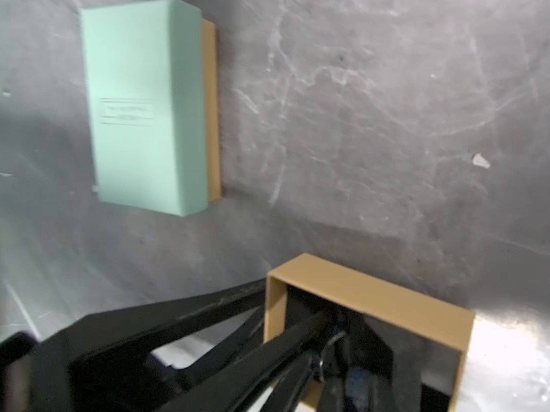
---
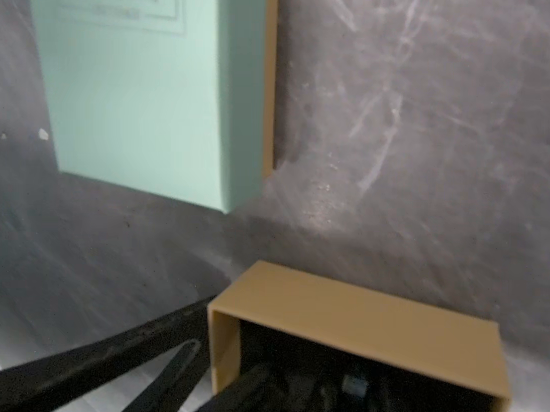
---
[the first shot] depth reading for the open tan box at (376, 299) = 0.120 m.
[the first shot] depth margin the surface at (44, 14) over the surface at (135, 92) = 0.071 m.
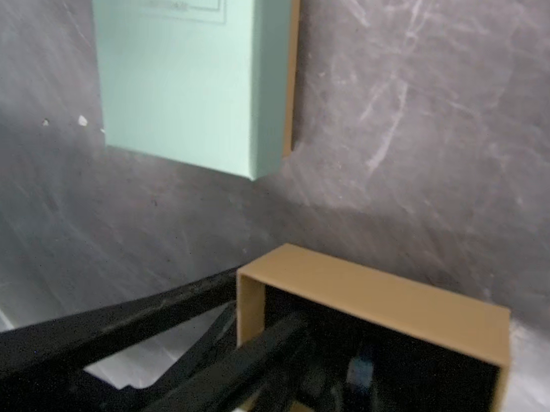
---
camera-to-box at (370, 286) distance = 0.101 m.
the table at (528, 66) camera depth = 0.077 m.
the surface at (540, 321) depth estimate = 0.089 m.
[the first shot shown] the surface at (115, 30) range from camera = 0.154 m.
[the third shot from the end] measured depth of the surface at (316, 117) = 0.142 m.
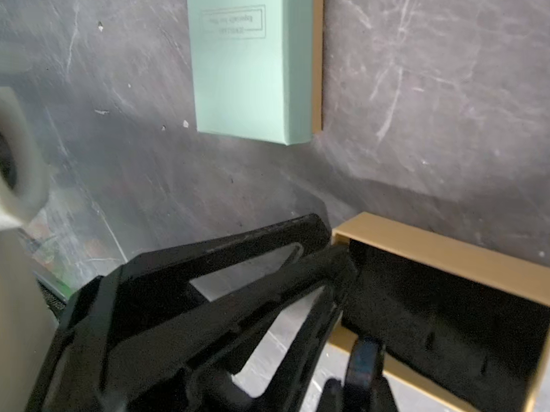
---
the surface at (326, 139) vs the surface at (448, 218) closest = The surface at (448, 218).
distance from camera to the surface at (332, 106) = 0.143 m.
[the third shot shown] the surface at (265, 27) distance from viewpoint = 0.085 m.
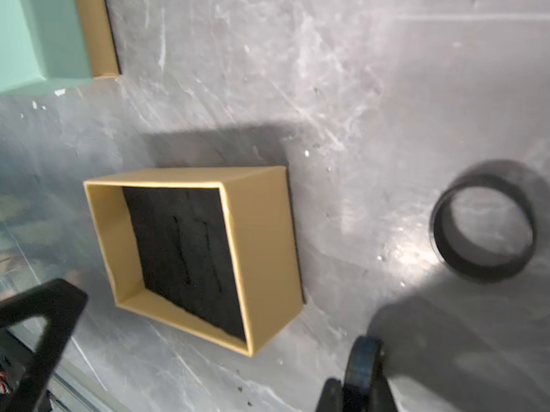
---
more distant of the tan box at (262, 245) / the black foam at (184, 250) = The black foam.
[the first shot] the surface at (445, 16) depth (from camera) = 0.109 m.
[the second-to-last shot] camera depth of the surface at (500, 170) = 0.104 m.
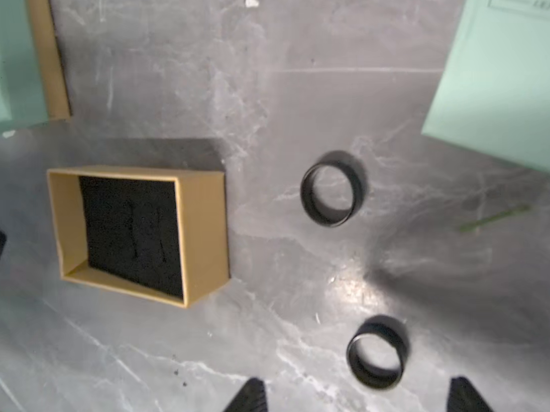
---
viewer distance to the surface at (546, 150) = 0.078 m.
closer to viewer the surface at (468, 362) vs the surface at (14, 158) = The surface at (468, 362).
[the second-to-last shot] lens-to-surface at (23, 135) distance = 0.244 m.
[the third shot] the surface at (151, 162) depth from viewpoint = 0.148 m.
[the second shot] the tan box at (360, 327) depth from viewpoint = 0.087 m.
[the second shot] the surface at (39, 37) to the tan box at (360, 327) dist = 0.101 m.
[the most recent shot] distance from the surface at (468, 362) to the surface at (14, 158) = 0.264 m.
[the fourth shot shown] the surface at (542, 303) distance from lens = 0.084 m.
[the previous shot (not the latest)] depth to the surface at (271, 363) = 0.140 m.
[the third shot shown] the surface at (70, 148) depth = 0.167 m.
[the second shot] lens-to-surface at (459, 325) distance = 0.085 m.
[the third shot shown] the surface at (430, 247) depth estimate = 0.101 m.
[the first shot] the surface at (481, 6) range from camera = 0.102 m.
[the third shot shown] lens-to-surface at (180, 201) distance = 0.146 m.
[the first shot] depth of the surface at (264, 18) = 0.148 m.
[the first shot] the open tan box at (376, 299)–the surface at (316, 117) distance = 0.073 m.
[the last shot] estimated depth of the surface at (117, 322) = 0.212 m.
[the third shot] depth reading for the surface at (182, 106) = 0.097 m.
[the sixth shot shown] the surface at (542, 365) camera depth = 0.096 m.
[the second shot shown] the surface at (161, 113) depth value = 0.082 m.
